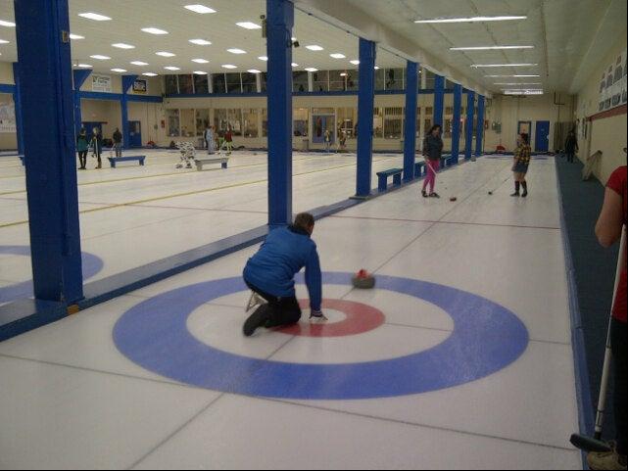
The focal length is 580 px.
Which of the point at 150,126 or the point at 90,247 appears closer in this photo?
the point at 90,247

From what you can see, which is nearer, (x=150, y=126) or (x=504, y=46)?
(x=504, y=46)

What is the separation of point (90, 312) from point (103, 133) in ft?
145

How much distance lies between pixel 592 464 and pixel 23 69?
539cm

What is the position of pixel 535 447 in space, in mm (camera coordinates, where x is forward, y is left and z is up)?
(3211, -1221, -1172)

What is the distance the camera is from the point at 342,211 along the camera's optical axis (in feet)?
40.8

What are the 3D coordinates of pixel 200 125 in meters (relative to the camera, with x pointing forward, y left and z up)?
(45.78, 8.94, 8.63)

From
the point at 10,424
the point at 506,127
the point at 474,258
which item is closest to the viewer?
the point at 10,424

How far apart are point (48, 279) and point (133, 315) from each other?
88 centimetres

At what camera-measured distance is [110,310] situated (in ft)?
18.4

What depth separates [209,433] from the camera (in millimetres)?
3336

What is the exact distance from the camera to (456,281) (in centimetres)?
675

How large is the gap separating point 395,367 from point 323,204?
9.51 meters

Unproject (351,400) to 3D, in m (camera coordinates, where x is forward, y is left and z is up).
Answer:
(3.75, -0.24, -1.06)

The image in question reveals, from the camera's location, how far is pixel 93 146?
81.3ft

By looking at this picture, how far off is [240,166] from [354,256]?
59.8 ft

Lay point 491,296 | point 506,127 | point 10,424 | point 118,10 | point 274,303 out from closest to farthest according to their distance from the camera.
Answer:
point 10,424 → point 274,303 → point 491,296 → point 118,10 → point 506,127

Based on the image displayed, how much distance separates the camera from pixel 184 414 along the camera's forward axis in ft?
11.7

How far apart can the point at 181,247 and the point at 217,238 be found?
886 millimetres

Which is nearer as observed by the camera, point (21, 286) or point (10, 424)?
point (10, 424)

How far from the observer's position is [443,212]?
12.2 metres

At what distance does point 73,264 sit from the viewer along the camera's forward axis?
556 centimetres

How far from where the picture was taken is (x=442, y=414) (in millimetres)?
3568
